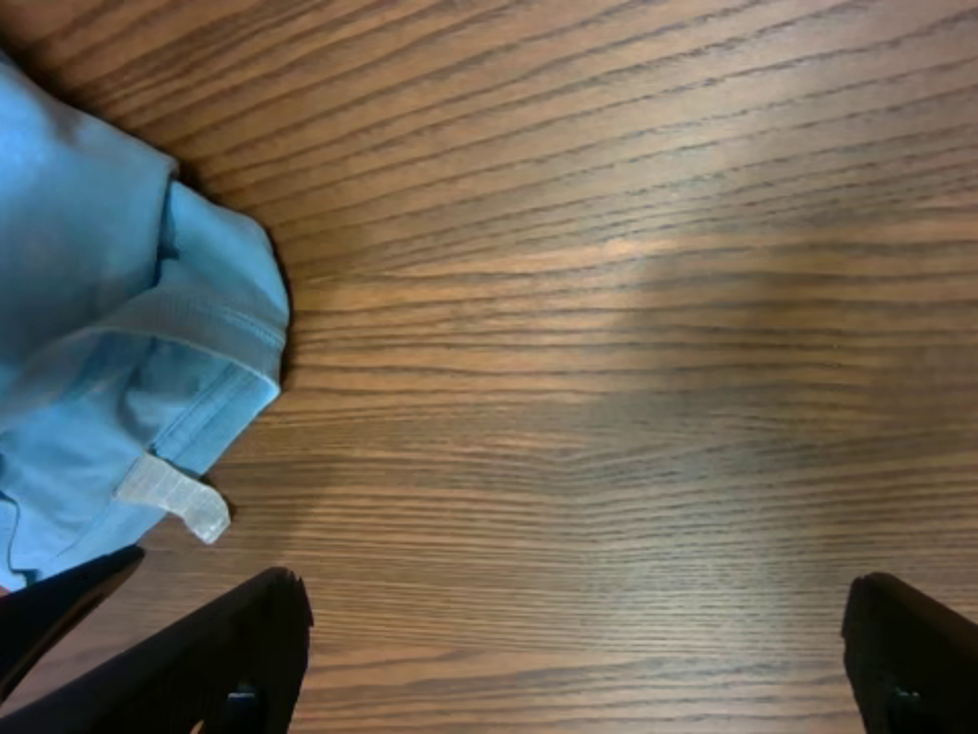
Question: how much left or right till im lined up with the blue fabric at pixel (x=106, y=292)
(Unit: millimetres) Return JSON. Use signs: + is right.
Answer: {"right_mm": -175}

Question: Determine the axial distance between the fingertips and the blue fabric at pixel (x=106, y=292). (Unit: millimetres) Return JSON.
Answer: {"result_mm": 159}

